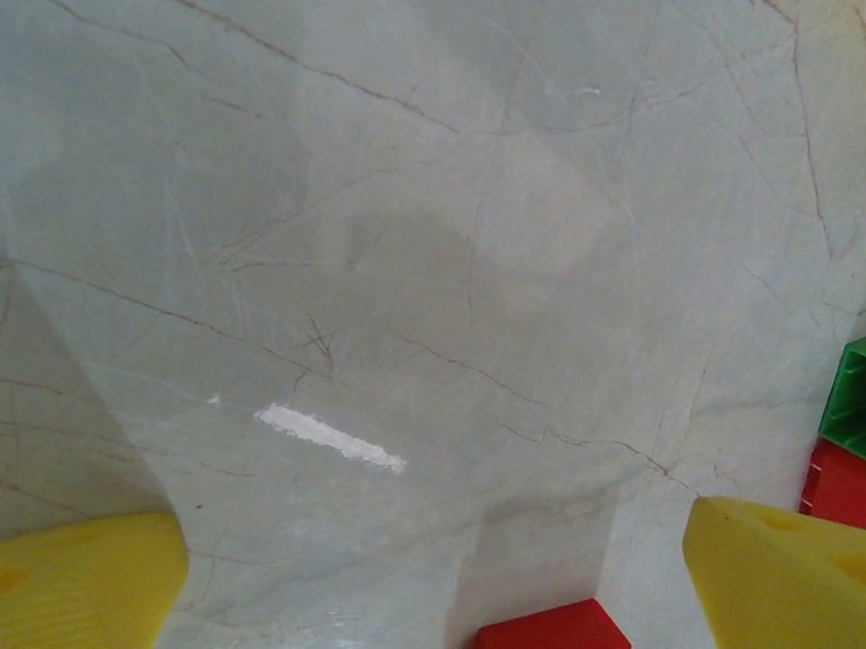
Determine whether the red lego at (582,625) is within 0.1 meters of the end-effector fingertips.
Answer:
yes
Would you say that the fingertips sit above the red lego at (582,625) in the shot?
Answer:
yes
